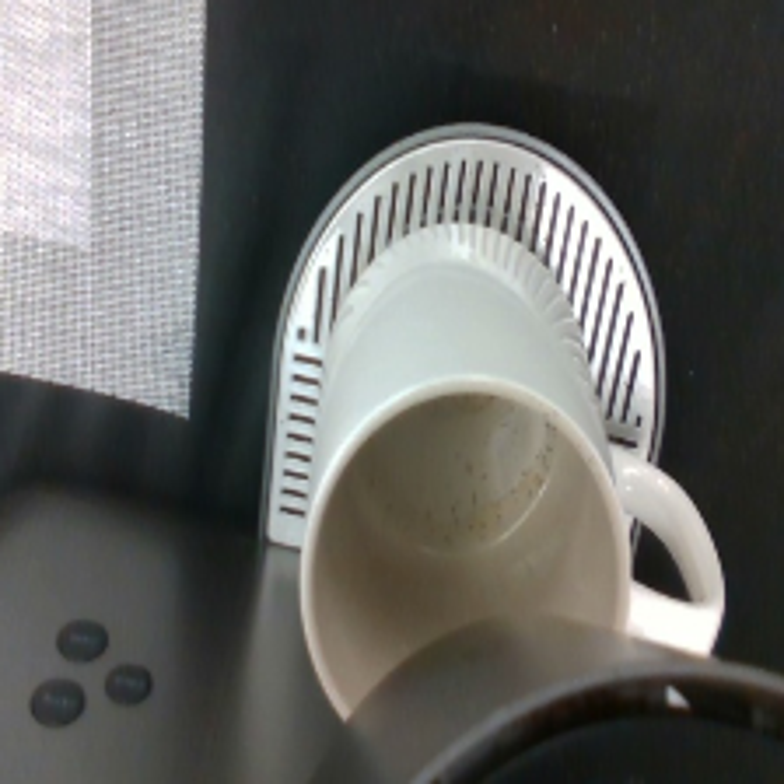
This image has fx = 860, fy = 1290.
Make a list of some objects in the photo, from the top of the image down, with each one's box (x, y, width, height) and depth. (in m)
1. silver woven placemat: [0, 0, 203, 416], 0.324 m
2. metal drip tray: [259, 126, 406, 420], 0.304 m
3. white mug: [301, 224, 423, 494], 0.328 m

